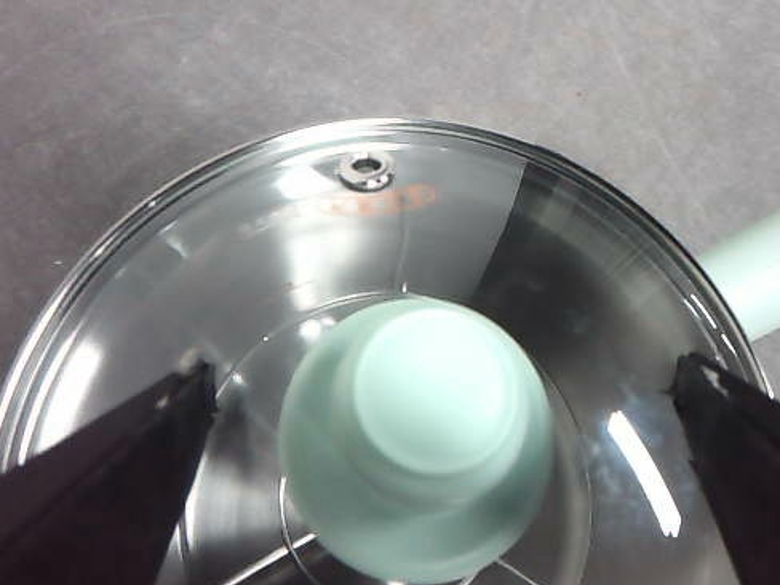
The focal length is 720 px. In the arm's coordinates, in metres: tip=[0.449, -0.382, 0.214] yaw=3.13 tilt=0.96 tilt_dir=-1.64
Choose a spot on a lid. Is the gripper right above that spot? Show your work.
Lid: pixel (309, 227)
Going straight down, the gripper lands at: (452, 379)
Error right in the picture ≈ -0.033 m
Error up in the picture ≈ 0.052 m
Picture right, in the arm's axes = (cos(yaw), sin(yaw)) = (cos(3.13), sin(3.13)) = (-1.000, 0.012)
Picture up, in the arm's axes = (-sin(yaw), cos(yaw)) = (-0.012, -1.000)
Move = error right × picture right + error up × picture up = -0.033 × (-1.000, 0.012) + 0.052 × (-0.012, -1.000) = (0.032, -0.052) m
New position = tip + move = (0.449, -0.382) + (0.032, -0.052) = (0.481, -0.434) m
Distance to move = √(0.032² + (-0.052)²) = 0.061 m
Lined up (within 0.02 m)? 0.061 ≥ 0.02, so no
